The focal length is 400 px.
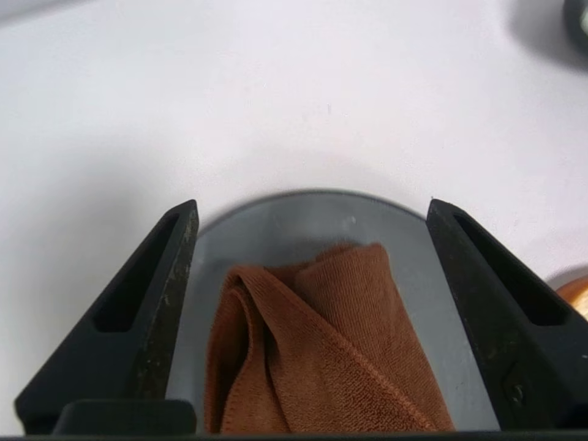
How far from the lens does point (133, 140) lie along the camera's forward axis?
0.292 meters

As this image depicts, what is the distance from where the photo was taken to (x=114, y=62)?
30.9 centimetres

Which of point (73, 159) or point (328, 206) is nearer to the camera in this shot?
point (328, 206)

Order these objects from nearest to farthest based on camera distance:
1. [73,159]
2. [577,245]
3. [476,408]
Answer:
[476,408]
[577,245]
[73,159]

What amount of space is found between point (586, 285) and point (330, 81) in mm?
198

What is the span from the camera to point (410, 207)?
25.6cm

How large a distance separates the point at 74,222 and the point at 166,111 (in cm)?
10.6

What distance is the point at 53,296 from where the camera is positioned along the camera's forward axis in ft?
0.893

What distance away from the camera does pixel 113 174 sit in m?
0.288

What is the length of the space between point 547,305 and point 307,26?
27.0cm

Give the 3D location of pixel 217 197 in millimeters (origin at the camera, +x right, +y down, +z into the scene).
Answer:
(-54, -16, 273)

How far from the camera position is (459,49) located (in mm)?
275

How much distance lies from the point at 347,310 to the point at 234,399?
0.076 meters

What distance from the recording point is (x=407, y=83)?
27.5 centimetres

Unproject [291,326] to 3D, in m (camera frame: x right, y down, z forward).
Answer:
(-0.002, 0.051, 0.191)

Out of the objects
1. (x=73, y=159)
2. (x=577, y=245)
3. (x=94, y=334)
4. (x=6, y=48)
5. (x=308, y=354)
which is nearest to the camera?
(x=94, y=334)

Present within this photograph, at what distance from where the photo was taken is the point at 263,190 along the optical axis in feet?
0.887

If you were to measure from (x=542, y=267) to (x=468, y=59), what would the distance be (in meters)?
0.145

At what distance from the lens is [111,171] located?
28.8 centimetres

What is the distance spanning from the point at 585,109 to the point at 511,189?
0.071m

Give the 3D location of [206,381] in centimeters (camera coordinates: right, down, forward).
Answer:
(-4.8, 8.8, 21.4)

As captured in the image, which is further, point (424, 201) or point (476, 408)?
point (424, 201)

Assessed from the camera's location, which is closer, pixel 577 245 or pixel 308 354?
pixel 308 354
